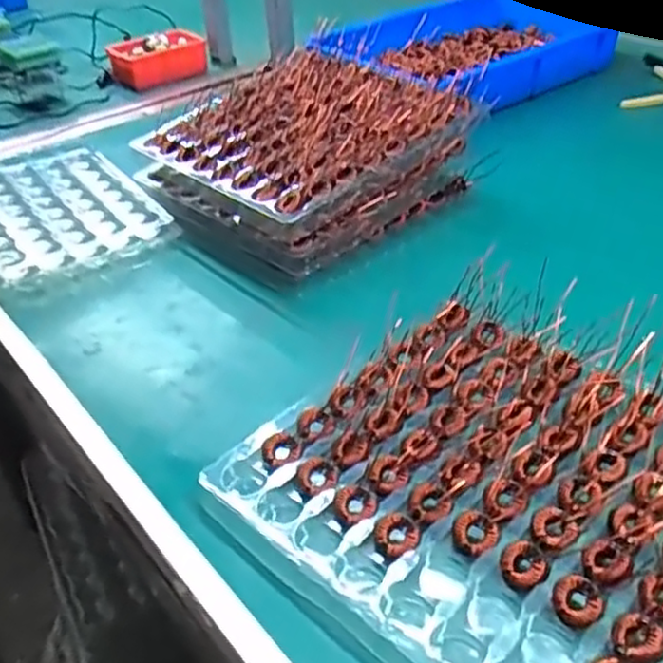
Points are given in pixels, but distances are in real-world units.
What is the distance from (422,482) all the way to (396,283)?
26.9 cm

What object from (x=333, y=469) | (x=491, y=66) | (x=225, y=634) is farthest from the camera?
(x=491, y=66)

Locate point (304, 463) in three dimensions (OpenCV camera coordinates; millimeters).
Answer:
(-18, 89, 466)

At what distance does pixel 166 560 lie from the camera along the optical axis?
0.422 metres

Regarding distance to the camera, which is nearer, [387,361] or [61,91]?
[387,361]

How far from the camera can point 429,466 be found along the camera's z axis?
0.460 m

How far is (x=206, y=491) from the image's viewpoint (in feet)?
1.517

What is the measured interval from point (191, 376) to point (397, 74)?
0.456m

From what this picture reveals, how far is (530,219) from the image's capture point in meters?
0.771

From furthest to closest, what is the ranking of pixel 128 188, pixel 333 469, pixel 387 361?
pixel 128 188, pixel 387 361, pixel 333 469

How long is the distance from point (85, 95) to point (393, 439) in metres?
0.923

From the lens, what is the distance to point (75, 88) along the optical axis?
1.162 meters

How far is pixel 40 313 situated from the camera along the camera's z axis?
0.656 metres

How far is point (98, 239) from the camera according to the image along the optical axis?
69.8cm

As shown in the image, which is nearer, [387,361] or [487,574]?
[487,574]

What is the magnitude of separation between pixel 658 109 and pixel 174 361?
0.783 metres

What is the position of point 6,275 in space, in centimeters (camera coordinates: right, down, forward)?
(-31.4, -5.4, 66.3)

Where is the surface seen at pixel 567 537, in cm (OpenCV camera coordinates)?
(14.1, 12.3, 41.2)

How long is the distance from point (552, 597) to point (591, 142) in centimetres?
65.6

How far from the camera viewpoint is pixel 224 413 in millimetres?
531

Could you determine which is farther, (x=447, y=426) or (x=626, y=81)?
(x=626, y=81)

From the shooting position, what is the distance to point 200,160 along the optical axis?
2.384 feet

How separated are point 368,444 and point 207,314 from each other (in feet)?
0.755
